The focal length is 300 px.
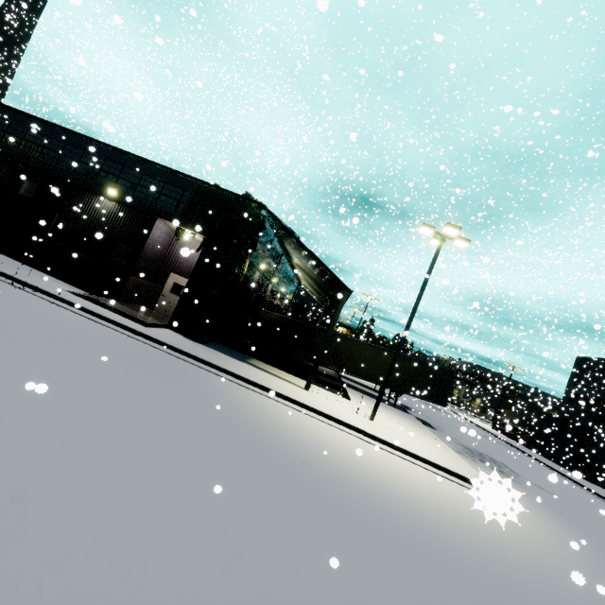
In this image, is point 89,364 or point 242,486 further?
point 89,364

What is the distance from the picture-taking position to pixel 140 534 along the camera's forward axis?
358 cm

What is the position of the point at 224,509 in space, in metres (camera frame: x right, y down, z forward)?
(-1.19, 3.14, 4.60)

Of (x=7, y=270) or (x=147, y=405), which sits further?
(x=7, y=270)

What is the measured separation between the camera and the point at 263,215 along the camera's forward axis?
15.8m

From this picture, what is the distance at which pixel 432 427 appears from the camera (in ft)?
73.4

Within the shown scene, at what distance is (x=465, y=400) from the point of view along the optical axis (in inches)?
2771

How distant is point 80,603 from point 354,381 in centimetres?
2775

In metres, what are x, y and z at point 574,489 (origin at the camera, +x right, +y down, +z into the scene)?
(19.65, 13.50, 21.88)

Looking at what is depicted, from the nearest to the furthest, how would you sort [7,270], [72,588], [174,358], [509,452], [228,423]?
[72,588], [228,423], [174,358], [7,270], [509,452]

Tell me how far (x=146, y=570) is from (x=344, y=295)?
13.0 m

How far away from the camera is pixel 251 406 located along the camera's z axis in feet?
32.6

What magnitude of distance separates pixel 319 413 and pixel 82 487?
906 centimetres

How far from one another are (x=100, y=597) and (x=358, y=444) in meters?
9.06

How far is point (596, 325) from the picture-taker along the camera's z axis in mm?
6711

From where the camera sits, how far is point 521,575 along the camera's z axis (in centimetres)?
645

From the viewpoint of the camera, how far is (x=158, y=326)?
1461cm

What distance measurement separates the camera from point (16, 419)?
183 inches

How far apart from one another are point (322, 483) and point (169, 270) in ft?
50.2

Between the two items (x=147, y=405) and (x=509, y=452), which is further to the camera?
(x=509, y=452)

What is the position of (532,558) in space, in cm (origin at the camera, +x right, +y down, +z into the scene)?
(572, 636, 752)

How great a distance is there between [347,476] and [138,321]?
11077 millimetres

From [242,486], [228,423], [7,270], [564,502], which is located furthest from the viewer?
[564,502]
